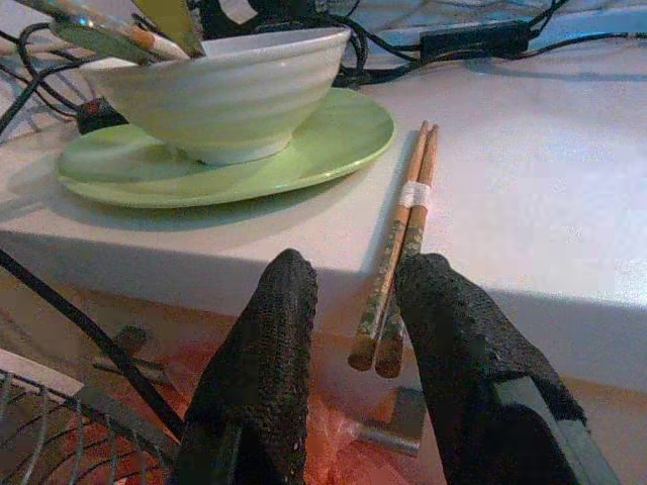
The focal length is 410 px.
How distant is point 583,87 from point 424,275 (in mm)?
374

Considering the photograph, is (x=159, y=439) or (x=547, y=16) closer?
(x=159, y=439)

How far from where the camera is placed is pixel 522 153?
249 millimetres

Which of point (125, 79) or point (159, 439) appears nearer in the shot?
point (159, 439)

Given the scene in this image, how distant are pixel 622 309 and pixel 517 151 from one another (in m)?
0.145

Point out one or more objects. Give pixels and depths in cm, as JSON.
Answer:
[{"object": "glossy ribbed white bowl", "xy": [227, 96], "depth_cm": 20.9}, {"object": "shiny green plate", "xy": [334, 136], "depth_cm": 29.4}]

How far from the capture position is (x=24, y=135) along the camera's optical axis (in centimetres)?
42.1

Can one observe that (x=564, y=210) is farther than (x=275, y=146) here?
No

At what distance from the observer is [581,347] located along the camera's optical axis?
0.468ft

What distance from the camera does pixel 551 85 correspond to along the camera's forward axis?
382 millimetres

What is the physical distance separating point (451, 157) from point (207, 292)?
167 millimetres

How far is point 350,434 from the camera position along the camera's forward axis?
199 millimetres

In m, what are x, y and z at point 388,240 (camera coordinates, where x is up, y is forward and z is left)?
(0.001, 0.164, -0.025)

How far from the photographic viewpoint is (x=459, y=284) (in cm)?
8.2

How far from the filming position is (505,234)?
0.173m

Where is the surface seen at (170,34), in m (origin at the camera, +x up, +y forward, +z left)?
(0.081, 0.157, 0.061)

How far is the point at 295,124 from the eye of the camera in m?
0.266

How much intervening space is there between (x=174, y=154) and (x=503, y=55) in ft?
1.411
